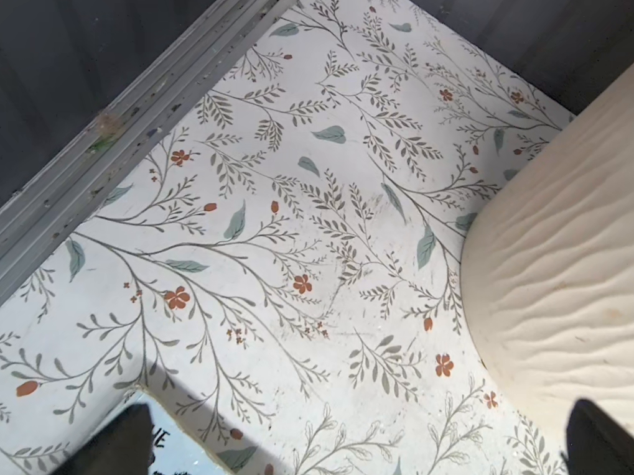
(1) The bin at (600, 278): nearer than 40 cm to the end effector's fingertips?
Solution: yes
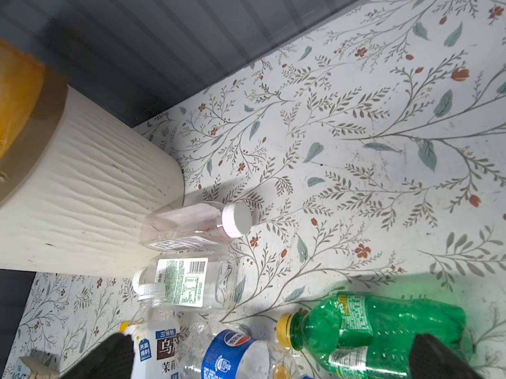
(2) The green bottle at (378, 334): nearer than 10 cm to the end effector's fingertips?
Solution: no
